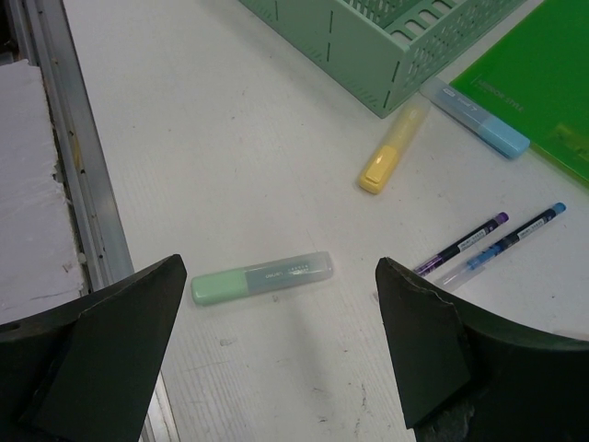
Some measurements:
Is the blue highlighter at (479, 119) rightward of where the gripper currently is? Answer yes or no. yes
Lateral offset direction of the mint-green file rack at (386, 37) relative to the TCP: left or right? right
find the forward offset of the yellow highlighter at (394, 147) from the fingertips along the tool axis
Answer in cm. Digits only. 19.1
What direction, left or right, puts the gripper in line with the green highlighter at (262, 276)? left
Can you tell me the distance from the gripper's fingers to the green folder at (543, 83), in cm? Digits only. 38.5
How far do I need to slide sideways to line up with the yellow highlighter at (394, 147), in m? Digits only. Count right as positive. 0.099
